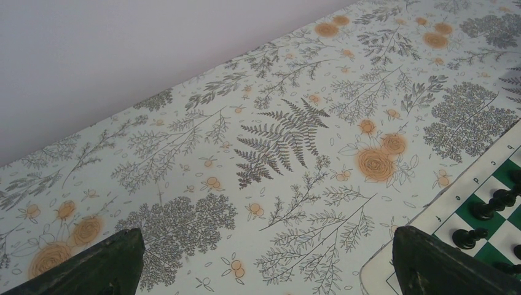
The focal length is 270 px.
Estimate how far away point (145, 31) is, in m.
0.33
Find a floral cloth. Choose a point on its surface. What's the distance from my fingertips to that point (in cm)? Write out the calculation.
Where the fingertips would meet: at (266, 242), depth ≈ 9.5 cm
Floral cloth: at (268, 167), depth ≈ 31.8 cm
Forward = object depth - fingertip depth = 31.8 - 9.5 = 22.3 cm
Right of the fingertips ≈ 0.7 cm
Down from the fingertips ≈ -1.0 cm
Total distance = √(forward² + right² + down²) = √(22.3² + 0.7² + (-1.0)²) = 22.3 cm
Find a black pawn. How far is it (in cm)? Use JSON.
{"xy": [466, 238], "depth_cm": 26.1}
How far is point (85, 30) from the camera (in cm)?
29.3
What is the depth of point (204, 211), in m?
0.29
